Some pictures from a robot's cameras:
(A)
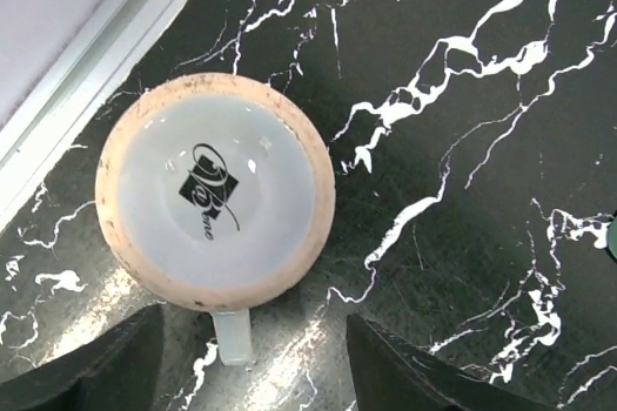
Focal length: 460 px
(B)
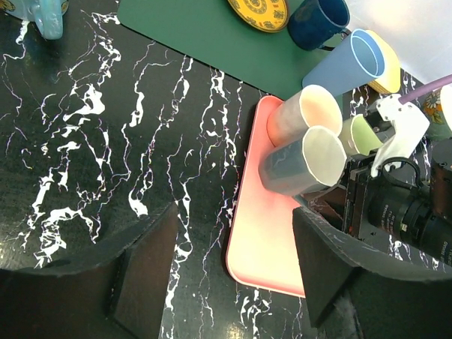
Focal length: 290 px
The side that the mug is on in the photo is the right.
